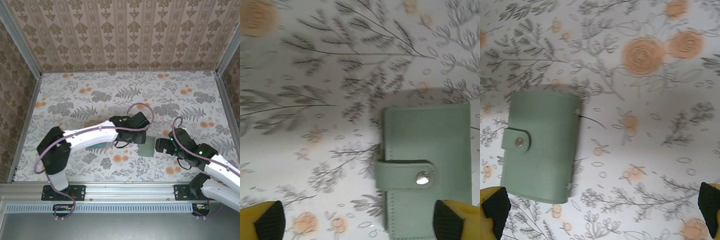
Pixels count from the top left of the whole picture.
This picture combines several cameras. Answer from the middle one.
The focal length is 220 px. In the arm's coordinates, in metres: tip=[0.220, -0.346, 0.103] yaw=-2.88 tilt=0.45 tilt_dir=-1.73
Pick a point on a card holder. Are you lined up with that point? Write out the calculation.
Card holder: pixel (427, 175)
Where the gripper would land: (337, 168)
Error right in the image ≈ 0.063 m
Error up in the image ≈ -0.002 m
Image right, in the arm's axes = (cos(yaw), sin(yaw)) = (cos(-2.88), sin(-2.88)) = (-0.966, -0.259)
Image up, in the arm's axes = (-sin(yaw), cos(yaw)) = (0.259, -0.966)
Move = error right · image right + error up · image up = 0.063 · (-0.966, -0.259) + (-0.002) · (0.259, -0.966) = (-0.061, -0.014) m
New position = tip + move = (0.220, -0.346) + (-0.061, -0.014) = (0.159, -0.360) m
Distance to move = √((-0.061)² + (-0.014)²) = 0.063 m
Lined up (within 0.02 m)? 0.063 ≥ 0.02, so no
